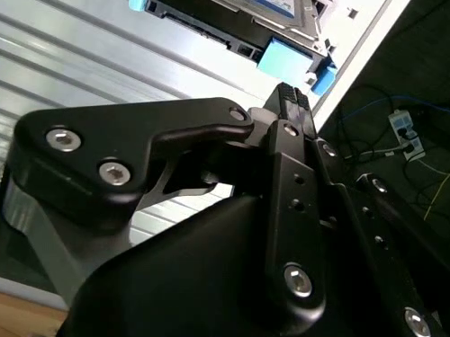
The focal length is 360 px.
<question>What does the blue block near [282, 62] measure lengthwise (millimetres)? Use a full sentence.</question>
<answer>Taking its longest dimension, the blue block near [282, 62] measures about 26 millimetres.</answer>
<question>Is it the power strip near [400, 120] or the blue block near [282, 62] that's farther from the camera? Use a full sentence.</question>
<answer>Comparing the power strip near [400, 120] with the blue block near [282, 62], the object at greater depth is the power strip.</answer>
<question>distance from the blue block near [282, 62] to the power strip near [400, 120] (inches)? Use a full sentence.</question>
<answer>The Euclidean distance from the blue block near [282, 62] to the power strip near [400, 120] measures 49 inches.</answer>
